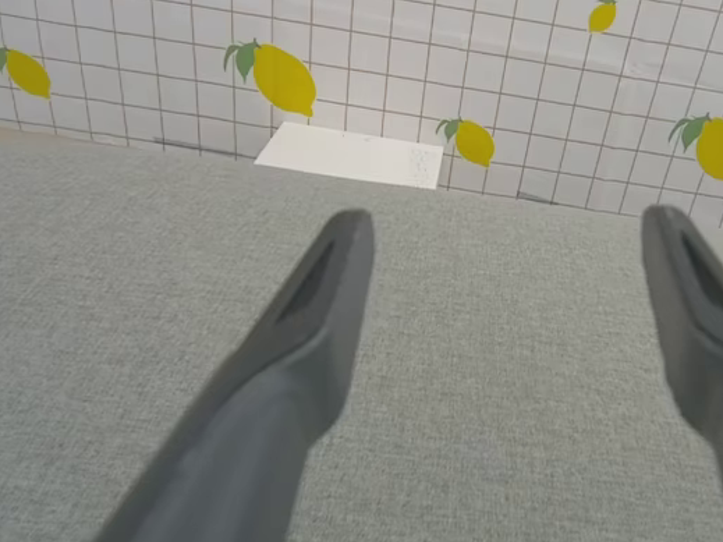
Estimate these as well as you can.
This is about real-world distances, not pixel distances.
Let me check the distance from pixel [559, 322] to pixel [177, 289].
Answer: distance from pixel [559, 322] to pixel [177, 289] is roughly 16.6 cm
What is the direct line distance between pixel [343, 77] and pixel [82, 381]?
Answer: The distance from pixel [343, 77] to pixel [82, 381] is 66.9 cm.
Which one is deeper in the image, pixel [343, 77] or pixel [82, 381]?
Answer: Looking at pixel [82, 381] and pixel [343, 77], the one further back is pixel [343, 77].
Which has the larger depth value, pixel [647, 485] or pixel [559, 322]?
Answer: Between pixel [647, 485] and pixel [559, 322], the more distant from the lens is pixel [559, 322].
